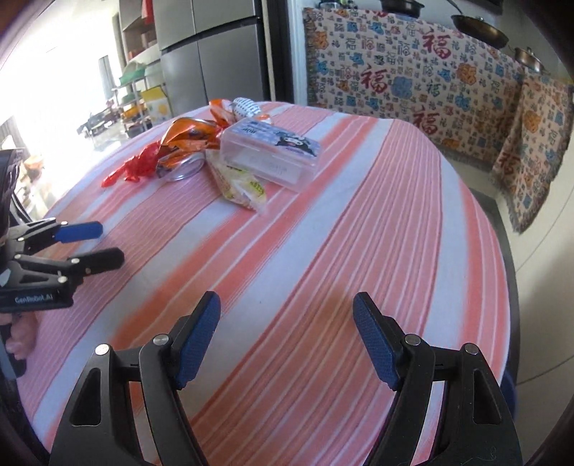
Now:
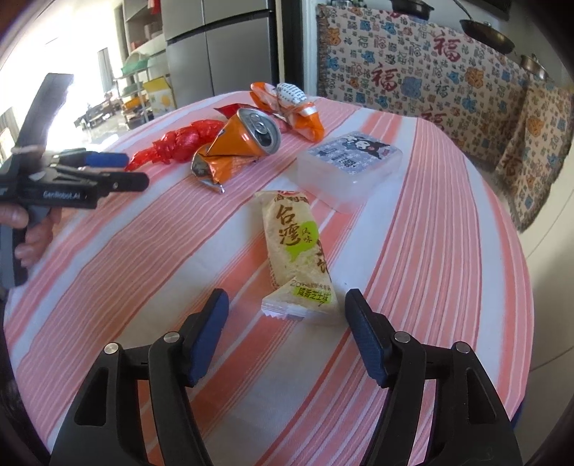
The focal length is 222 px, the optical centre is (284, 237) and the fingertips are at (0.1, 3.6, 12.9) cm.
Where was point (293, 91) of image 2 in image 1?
[246, 105]
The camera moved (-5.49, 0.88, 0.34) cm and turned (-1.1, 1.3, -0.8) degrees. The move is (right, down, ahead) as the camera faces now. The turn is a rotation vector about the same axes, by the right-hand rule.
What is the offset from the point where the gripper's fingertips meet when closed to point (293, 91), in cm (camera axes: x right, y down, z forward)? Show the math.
In image 1: (246, 105)
Lens distortion: too large to triangulate
Estimated depth ≈ 21.2 cm
Right of the camera ≈ 0.9 cm
Down from the camera ≈ -16.6 cm
Offset = (right, down, depth) - fingertips = (0.9, -16.6, 21.2) - (0.1, 3.6, 12.9) = (0.8, -20.2, 8.3) cm
Would the fingertips close on that exact spot? no
